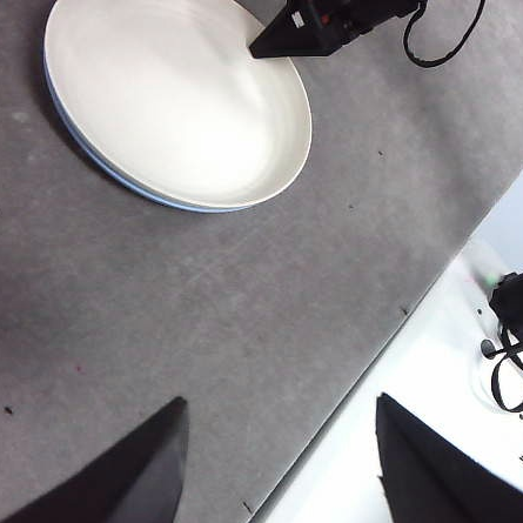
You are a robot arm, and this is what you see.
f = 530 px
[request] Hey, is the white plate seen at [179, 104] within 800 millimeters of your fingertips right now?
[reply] Yes.
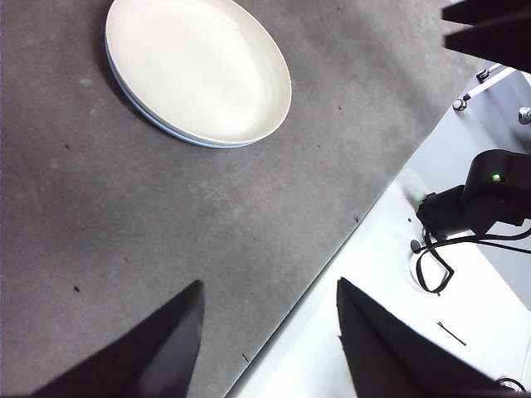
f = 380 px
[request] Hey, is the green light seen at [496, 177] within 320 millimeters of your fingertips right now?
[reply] No.
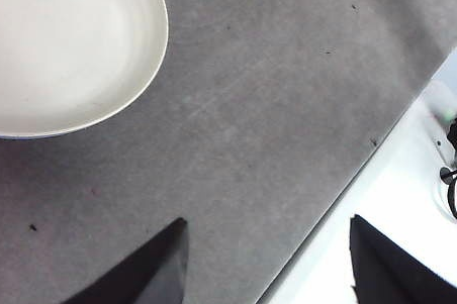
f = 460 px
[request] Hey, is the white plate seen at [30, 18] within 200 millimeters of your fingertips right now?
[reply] No.
